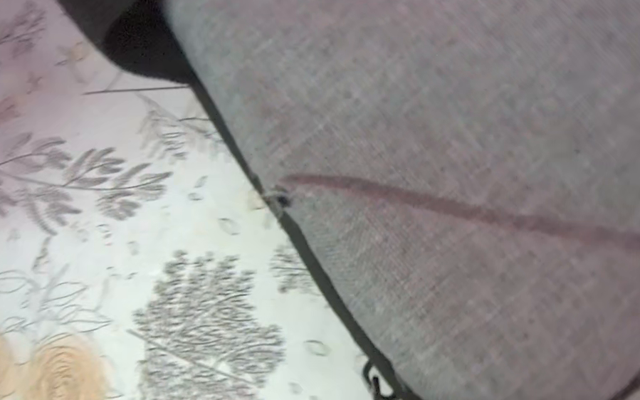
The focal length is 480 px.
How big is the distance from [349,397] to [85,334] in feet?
0.348

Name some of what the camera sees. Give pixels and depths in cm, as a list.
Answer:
- grey laptop bag (520,80): 9.7 cm

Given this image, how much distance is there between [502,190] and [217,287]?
0.112 metres

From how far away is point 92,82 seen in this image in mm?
219

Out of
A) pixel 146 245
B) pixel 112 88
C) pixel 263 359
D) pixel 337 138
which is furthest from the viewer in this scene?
pixel 112 88

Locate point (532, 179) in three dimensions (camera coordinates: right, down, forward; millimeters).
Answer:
(43, -4, 93)

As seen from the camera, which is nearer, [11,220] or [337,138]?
[337,138]

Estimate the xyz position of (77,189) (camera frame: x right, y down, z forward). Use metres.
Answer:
(-0.094, -0.003, 0.207)

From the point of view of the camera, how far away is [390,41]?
0.108 m

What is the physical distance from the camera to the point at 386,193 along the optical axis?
0.099 meters

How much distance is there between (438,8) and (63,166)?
0.558ft

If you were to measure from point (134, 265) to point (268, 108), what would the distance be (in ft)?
0.337

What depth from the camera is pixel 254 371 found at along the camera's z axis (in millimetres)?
159

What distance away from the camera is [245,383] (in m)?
0.160

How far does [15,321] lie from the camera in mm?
204

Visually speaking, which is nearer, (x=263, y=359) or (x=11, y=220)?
(x=263, y=359)

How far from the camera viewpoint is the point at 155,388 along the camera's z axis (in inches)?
6.79

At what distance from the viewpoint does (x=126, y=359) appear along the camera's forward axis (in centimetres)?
18.0
